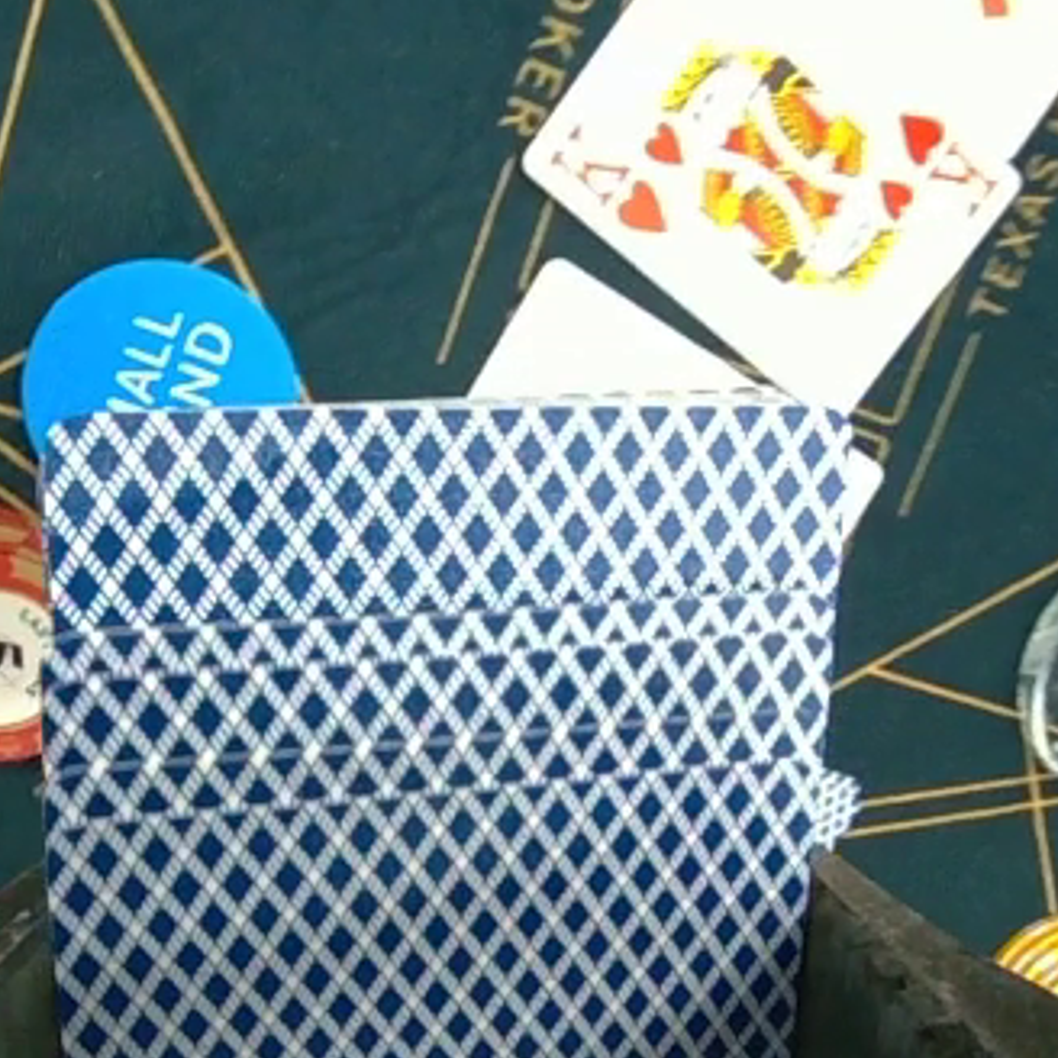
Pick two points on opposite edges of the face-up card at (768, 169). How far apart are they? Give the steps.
Physical size ≈ 6.3 cm
Opposite edges: (672, 295), (877, 29)
Apparent size = √((877 − 672)² + (295 − 29)²) = 336 px
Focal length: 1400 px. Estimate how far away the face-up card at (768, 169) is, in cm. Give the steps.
Depth = focal length × physical size ÷ apparent size = 1400 × 6.3 ÷ 336 = 26.2 cm
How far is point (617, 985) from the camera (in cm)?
11.7
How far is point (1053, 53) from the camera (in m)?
0.275
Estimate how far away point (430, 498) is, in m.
0.105
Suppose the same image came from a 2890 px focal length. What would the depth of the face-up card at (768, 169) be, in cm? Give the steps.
Depth = focal length × physical size ÷ apparent size = 2890 × 6.3 ÷ 336 = 54.2 cm
